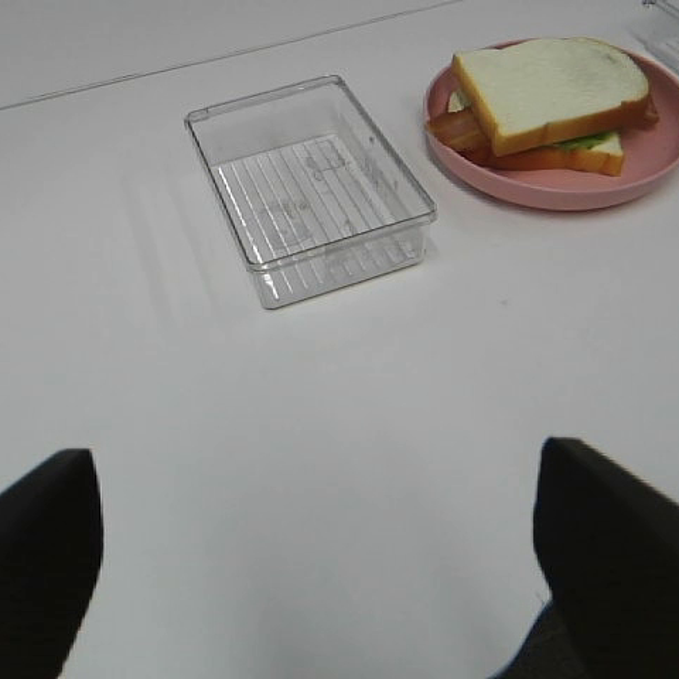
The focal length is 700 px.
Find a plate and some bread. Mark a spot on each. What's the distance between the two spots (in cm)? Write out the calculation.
Plate: pixel (657, 149), depth ≈ 54.8 cm
Bread: pixel (546, 91), depth ≈ 53.1 cm
Gap in the image plane ≈ 10.0 cm
Depth gap = 54.8 − 53.1 = 1.7 cm
Distance = √(gap in the image plane² + depth gap²) = √(10.0² + 1.7²) = 10.1 cm
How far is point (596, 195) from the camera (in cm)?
49.8
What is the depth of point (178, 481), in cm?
39.3
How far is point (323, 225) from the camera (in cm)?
52.9
